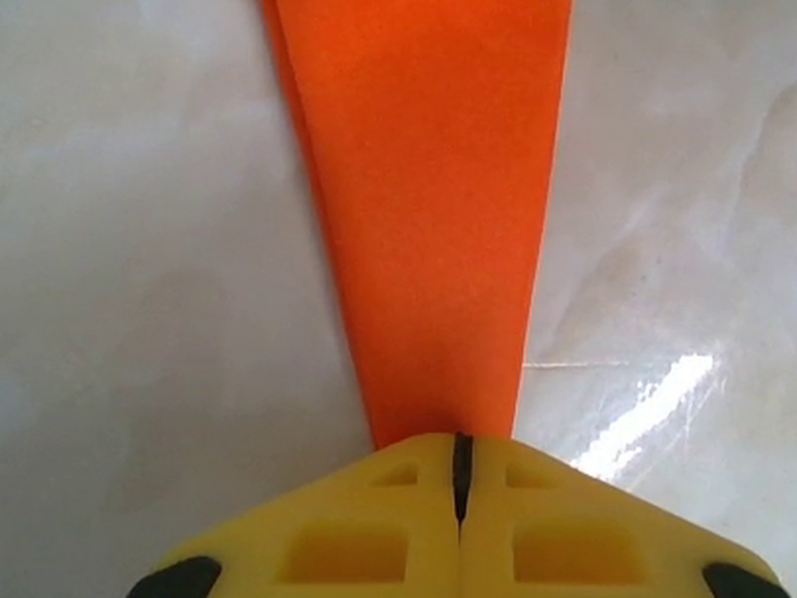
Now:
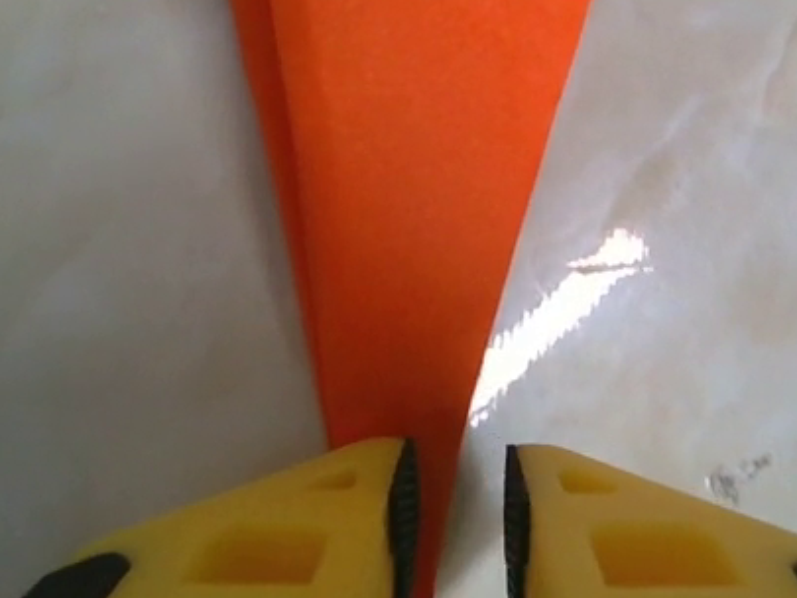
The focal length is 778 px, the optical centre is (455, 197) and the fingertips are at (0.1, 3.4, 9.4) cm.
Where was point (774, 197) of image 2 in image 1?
[760, 288]
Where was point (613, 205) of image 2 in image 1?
[571, 300]
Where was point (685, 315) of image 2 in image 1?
[663, 418]
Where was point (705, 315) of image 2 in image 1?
[686, 419]
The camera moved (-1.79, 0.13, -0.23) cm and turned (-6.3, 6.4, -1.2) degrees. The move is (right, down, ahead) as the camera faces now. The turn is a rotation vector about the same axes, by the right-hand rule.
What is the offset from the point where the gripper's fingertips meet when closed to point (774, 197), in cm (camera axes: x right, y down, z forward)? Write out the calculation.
Match in image 1: (760, 288)
Lens distortion: small
Without the rotation = (760, 288) rotated by (6.3, -6.4, 1.2) degrees = (661, 205)
Parallax in x = 661 - 774 = -113 px
Pixels from centre = 661 - 455 = 206 px
Depth = (focal length × move right - pixels from centre × move ahead) / parallax = (778 × (-1.79) - 206 × (-0.23)) / (-113) = (-1392.62 - (-47.38)) / (-113) = -1345.24 / (-113) = 11.9 cm
Right of the camera = (x - centre x) × depth / focal length = (774 - 455) × 11.9 / 778 = 4.9 cm
Down from the camera = (y - centre y) × depth / focal length = (197 - 197) × 11.9 / 778 = 0.0 cm
From the fingertips = (right, down, depth) - fingertips = (4.9, 0.0, 11.9) - (0.1, 3.4, 9.4) = (4.8, -3.4, 2.5) cm
Would closing now pinch that exact spot? no
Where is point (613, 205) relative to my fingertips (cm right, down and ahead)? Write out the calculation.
Match in image 1: (571, 300)
Lens distortion: small
Without the rotation = (571, 300) rotated by (6.3, -6.4, 1.2) degrees = (481, 215)
Parallax in x = 481 - 613 = -132 px
Pixels from centre = 481 - 455 = 26 px
Depth = (focal length × move right - pixels from centre × move ahead) / parallax = (778 × (-1.79) - 26 × (-0.23)) / (-132) = (-1392.62 - (-5.98)) / (-132) = -1386.64 / (-132) = 10.5 cm
Right of the camera = (x - centre x) × depth / focal length = (613 - 455) × 10.5 / 778 = 2.1 cm
Down from the camera = (y - centre y) × depth / focal length = (205 - 197) × 10.5 / 778 = 0.1 cm
From the fingertips = (right, down, depth) - fingertips = (2.1, 0.1, 10.5) - (0.1, 3.4, 9.4) = (2.0, -3.3, 1.1) cm
Would closing now pinch that exact spot? no
